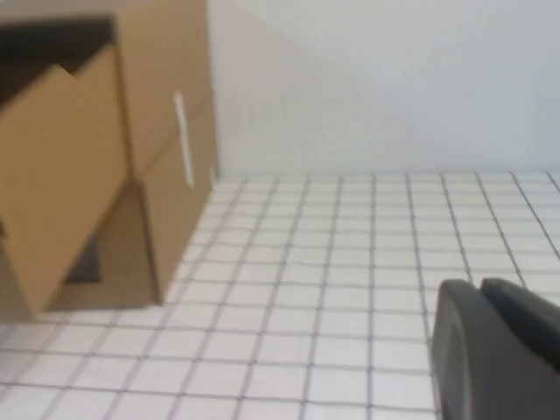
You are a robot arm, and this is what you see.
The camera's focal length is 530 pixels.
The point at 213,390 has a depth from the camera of 39.9 cm.
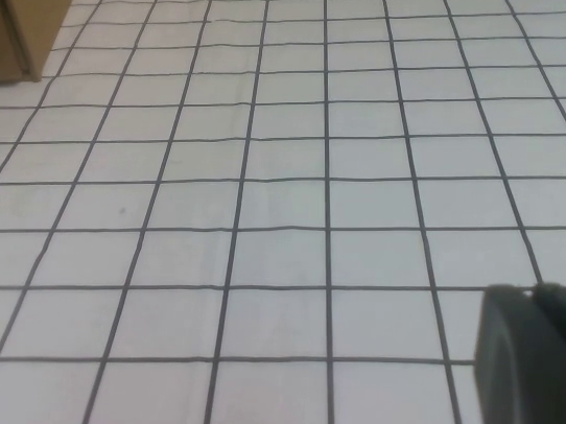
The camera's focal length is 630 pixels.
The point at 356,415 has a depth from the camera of 24.0 cm.
